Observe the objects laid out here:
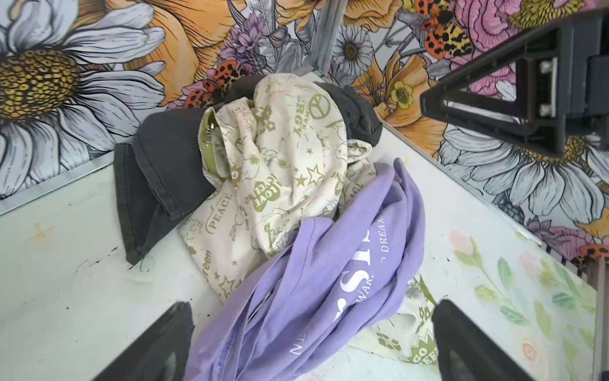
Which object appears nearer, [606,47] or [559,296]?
[606,47]

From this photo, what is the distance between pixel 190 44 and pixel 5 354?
418mm

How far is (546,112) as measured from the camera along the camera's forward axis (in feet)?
0.458

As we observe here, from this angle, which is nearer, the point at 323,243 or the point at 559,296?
the point at 323,243

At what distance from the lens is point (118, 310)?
1.135 feet

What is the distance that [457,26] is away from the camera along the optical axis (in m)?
0.489

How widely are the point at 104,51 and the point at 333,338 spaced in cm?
44.2

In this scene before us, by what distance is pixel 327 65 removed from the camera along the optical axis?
0.737 meters

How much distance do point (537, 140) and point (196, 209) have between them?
1.270 feet

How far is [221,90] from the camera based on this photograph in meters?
0.566

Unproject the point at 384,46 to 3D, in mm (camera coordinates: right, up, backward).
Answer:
(185, 312, -606)

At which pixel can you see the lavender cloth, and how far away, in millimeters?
(314, 298), 315 millimeters

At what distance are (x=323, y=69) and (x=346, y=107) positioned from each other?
0.394 meters

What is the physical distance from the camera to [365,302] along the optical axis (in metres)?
0.324

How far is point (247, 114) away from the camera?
37.2 cm

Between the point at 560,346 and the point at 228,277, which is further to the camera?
the point at 560,346

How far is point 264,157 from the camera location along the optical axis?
341mm

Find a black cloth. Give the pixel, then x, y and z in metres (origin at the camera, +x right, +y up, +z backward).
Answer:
(159, 170), at (-0.200, 0.027, -0.392)

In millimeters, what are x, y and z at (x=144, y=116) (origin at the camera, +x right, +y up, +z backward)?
(-273, 120, -475)
